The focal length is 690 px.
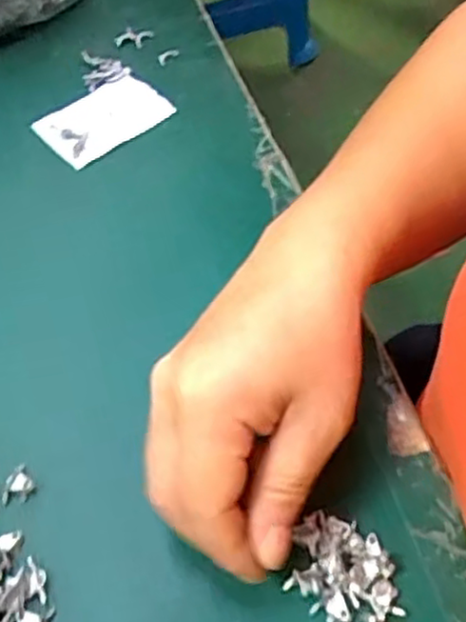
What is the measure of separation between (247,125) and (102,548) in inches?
10.57

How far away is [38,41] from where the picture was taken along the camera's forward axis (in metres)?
0.477

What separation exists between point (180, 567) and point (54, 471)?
0.229 ft

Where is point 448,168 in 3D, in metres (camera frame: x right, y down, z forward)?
(0.089, -0.059, 0.294)

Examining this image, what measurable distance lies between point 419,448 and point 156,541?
4.88 inches

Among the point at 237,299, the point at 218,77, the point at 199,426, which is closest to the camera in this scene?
the point at 199,426

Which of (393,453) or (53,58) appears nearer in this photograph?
(393,453)

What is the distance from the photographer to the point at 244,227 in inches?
15.71

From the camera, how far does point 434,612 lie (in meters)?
0.280

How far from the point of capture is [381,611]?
277 millimetres

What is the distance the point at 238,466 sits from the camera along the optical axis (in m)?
0.237

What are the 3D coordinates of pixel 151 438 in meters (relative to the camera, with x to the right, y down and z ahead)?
(-0.030, 0.047, 0.256)

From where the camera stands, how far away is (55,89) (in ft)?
1.485

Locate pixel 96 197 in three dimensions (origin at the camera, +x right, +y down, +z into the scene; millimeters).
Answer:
(-82, -68, 408)

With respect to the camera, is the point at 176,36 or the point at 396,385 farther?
the point at 176,36

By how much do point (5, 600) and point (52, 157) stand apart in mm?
259

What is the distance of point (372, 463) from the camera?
1.043ft

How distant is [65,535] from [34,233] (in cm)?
17.8

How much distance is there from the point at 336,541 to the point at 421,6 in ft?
5.215

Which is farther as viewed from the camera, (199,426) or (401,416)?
(401,416)

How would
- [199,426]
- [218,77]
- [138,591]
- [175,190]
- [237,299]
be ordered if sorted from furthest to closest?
1. [218,77]
2. [175,190]
3. [138,591]
4. [237,299]
5. [199,426]

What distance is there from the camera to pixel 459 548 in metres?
0.296

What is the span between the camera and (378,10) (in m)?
1.596
